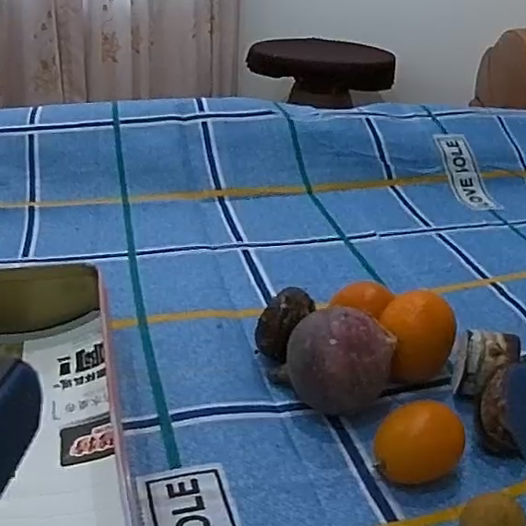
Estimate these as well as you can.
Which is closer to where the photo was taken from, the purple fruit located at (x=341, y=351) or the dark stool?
The purple fruit
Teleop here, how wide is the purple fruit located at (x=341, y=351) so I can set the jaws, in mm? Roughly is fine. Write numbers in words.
Forty-seven millimetres
